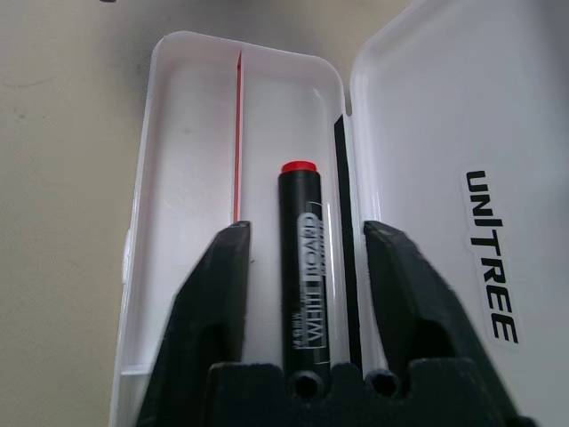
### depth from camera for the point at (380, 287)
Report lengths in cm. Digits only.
9.7

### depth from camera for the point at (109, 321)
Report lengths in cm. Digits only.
12.2

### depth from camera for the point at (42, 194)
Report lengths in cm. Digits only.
12.9

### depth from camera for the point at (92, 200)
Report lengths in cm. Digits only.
13.3

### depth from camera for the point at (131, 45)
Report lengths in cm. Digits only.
15.8

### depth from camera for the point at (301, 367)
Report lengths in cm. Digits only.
12.1

